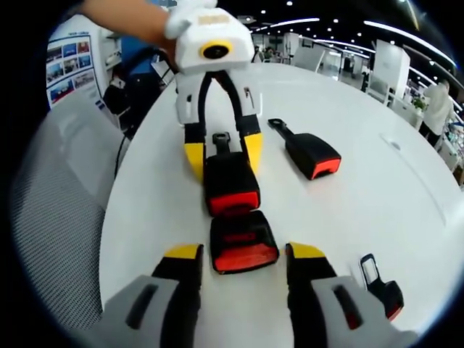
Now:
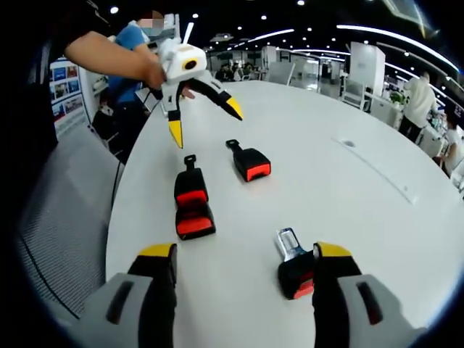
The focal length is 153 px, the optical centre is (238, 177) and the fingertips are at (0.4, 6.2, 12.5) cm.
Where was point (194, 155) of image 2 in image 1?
[227, 133]
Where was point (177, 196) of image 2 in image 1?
[212, 197]
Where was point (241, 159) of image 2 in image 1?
[302, 148]
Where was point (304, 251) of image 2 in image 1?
[383, 284]
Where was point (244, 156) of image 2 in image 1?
[305, 144]
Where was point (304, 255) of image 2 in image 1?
[384, 289]
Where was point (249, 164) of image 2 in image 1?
[317, 157]
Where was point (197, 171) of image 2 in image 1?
[235, 157]
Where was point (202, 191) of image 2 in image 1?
[254, 192]
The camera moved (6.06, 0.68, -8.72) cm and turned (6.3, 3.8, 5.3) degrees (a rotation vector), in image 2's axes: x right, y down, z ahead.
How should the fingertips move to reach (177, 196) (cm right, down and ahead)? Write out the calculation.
Match in image 1: (212, 197)
Lens distortion: too large to triangulate
Estimated depth ≈ 20.9 cm
Right of the camera ≈ -8.8 cm
Down from the camera ≈ 2.8 cm
From the fingertips = (right, down, depth) − fingertips = (-8.8, 2.8, 20.9) − (0.4, 6.2, 12.5) = (-9.2, -3.4, 8.4) cm
Is that point where the fingertips would close? no
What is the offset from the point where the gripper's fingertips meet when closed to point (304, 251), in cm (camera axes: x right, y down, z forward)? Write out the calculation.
Match in image 1: (383, 284)
Lens distortion: too large to triangulate
Estimated depth ≈ 14.9 cm
Right of the camera ≈ 7.6 cm
Down from the camera ≈ 8.6 cm
From the fingertips = (right, down, depth) − fingertips = (7.6, 8.6, 14.9) − (0.4, 6.2, 12.5) = (7.2, 2.4, 2.4) cm
Is that point where the fingertips would close? no
